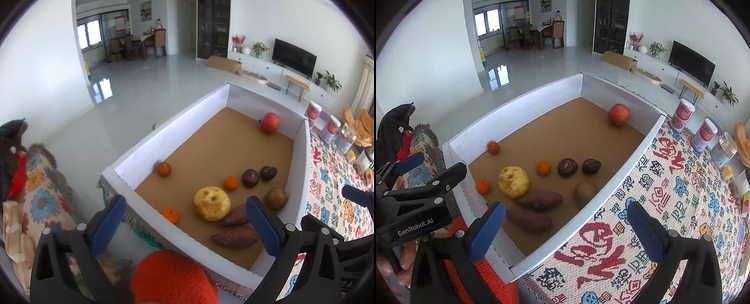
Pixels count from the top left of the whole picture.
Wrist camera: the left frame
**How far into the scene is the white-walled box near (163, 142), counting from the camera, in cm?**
30.2 cm from the camera.

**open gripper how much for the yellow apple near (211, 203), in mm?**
Something like 64 mm.

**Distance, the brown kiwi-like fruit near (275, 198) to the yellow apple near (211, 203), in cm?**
Approximately 13.8 cm.

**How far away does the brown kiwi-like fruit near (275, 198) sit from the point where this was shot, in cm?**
Approximately 23.6 cm.

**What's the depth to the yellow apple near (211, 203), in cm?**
Approximately 22.2 cm.

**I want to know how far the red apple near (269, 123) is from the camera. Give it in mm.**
Depth: 377 mm.

